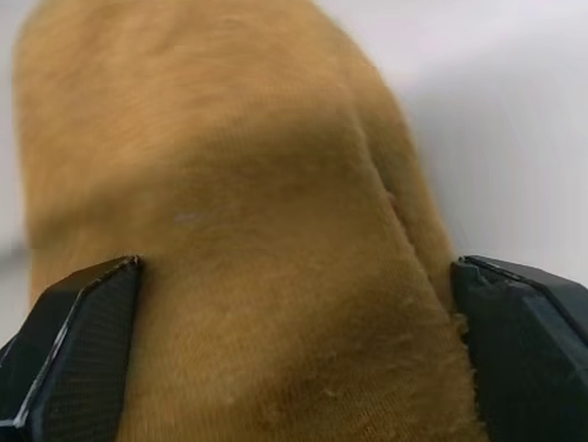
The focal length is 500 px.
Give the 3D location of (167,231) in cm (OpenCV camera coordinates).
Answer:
(-2.5, 0.2, 9.6)

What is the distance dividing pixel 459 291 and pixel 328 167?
0.108ft

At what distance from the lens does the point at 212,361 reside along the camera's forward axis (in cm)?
8.5

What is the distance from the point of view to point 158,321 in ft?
0.297

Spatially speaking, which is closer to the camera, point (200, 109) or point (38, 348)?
point (38, 348)

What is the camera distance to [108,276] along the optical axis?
0.082m

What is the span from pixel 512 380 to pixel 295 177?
0.050m

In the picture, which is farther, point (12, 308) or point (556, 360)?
point (12, 308)

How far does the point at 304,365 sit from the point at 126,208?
0.153 ft

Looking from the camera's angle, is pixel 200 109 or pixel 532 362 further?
pixel 200 109

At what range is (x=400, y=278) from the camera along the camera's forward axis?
0.090 metres

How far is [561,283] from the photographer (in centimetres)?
7.8

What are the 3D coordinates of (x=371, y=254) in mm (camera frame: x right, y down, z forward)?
(14, 6, 91)

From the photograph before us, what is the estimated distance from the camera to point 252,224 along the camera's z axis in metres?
0.095

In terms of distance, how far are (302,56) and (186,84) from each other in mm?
26

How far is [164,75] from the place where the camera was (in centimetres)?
10.7

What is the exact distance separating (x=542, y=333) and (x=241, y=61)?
0.251ft

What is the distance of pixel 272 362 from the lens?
0.084m

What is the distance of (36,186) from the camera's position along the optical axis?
0.336 ft

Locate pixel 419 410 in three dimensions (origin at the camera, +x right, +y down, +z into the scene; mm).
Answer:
(20, 31, 82)
